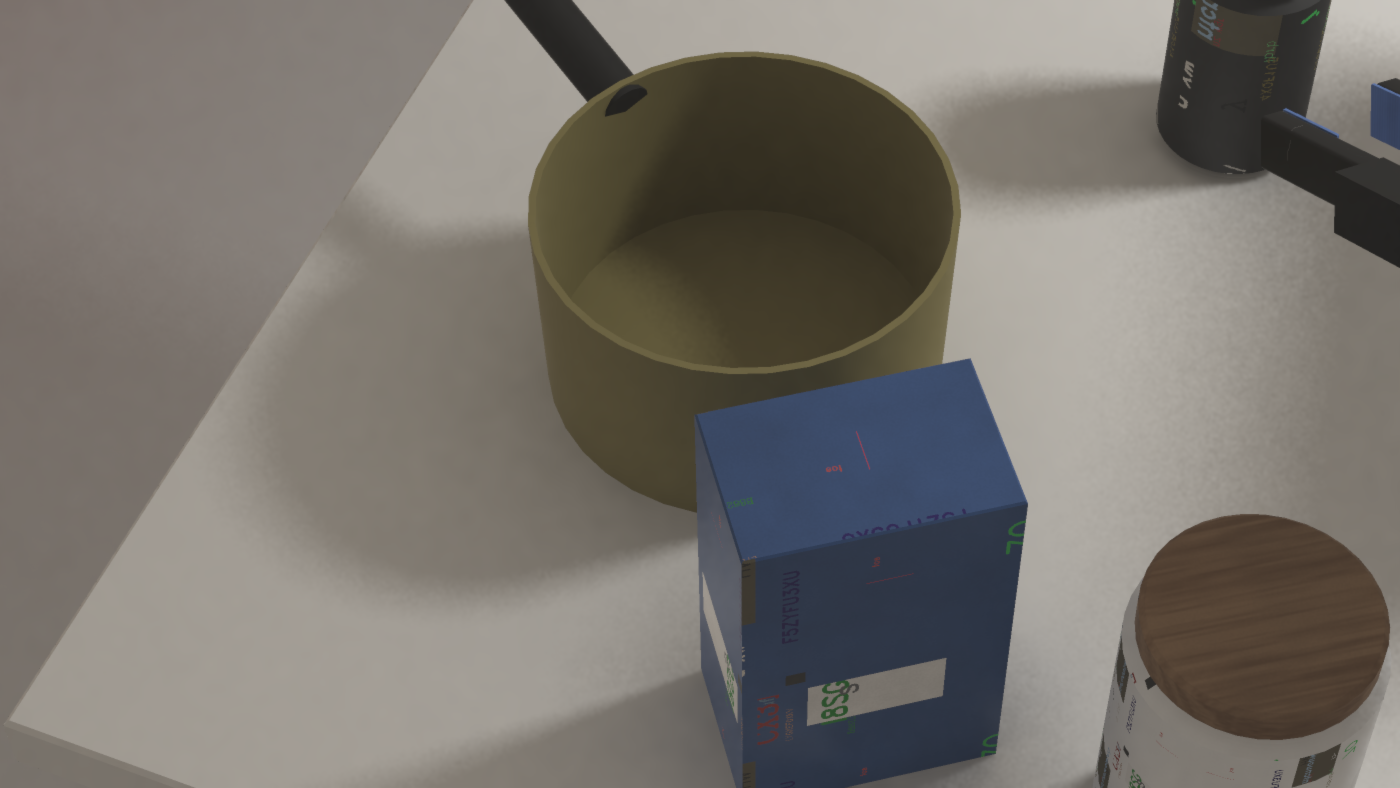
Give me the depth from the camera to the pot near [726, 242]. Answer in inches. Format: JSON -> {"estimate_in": 48.0}
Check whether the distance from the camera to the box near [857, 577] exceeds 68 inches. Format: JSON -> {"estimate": false}
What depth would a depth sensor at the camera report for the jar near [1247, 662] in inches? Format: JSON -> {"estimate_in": 35.8}
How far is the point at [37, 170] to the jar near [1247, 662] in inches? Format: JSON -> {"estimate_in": 63.2}
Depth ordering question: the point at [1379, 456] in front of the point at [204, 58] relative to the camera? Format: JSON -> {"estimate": true}
